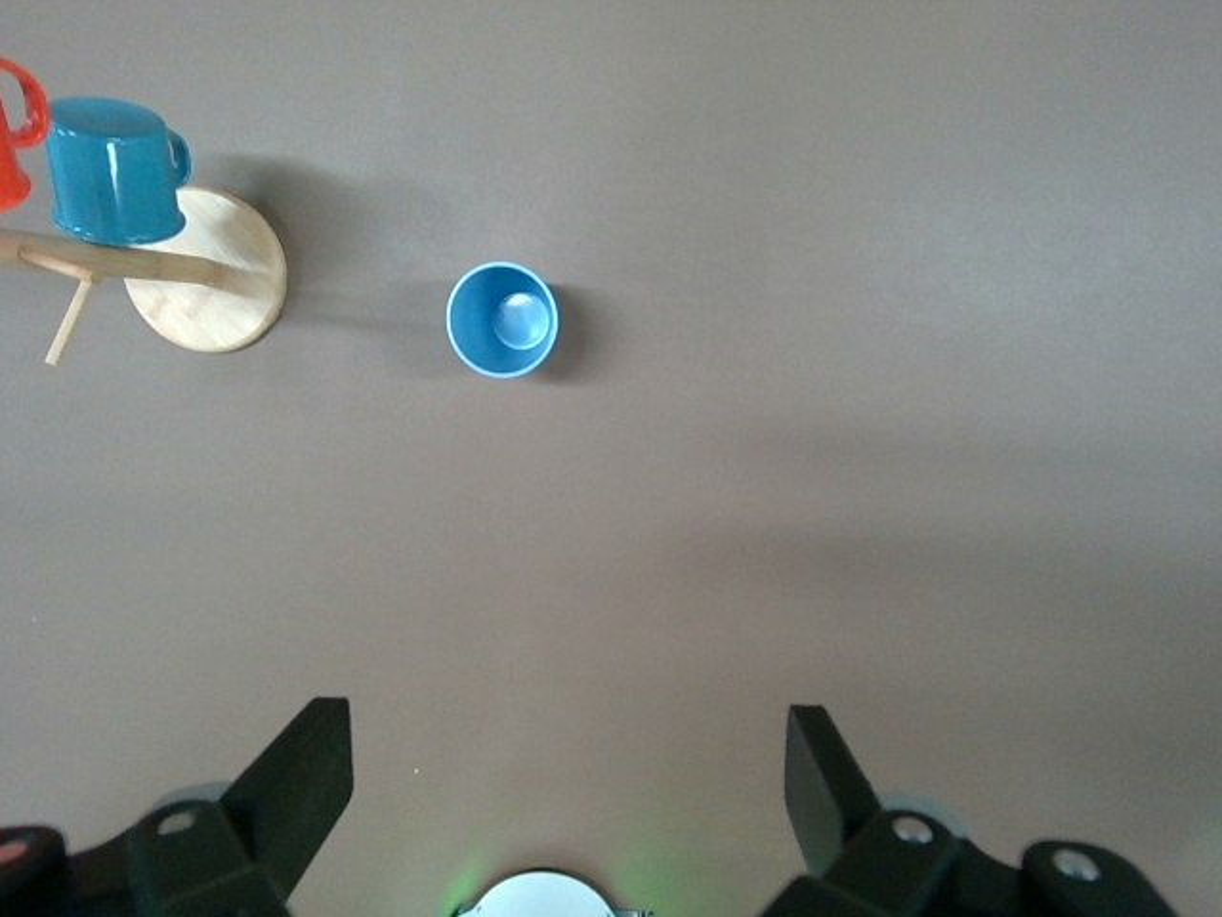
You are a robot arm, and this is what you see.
Is the blue cup @ 121,167 less than 20 centimetres in width? True or false?
True.
In the picture, is the light-blue cup @ 503,316 further left or further right than the blue cup @ 121,167?
Right.
Looking at the frame, which way is the light-blue cup @ 503,316 from the blue cup @ 121,167, up or down?
Down.
